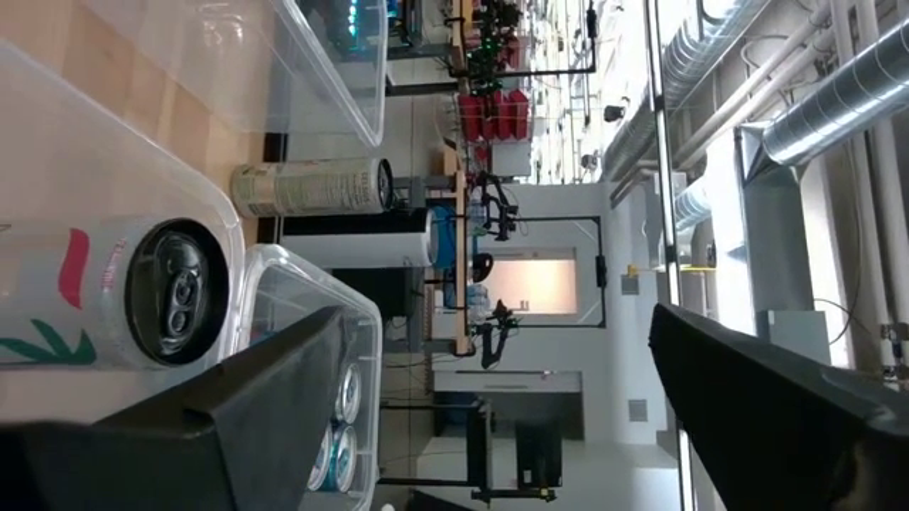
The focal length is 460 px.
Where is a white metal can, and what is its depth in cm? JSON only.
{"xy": [351, 388], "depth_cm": 40.6}
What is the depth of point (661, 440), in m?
4.891
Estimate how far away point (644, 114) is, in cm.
462.6
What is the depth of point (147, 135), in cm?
35.3
